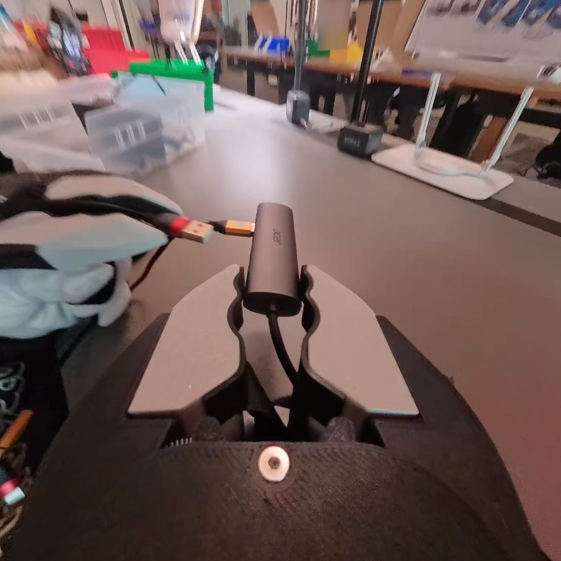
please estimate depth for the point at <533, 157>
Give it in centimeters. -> 273.0 cm
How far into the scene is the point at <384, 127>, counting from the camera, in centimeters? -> 238.4 cm
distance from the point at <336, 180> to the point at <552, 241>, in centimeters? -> 31.1 cm
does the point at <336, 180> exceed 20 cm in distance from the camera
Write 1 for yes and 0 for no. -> 1
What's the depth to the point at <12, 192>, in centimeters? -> 15.1 cm
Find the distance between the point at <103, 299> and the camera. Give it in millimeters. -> 164 mm
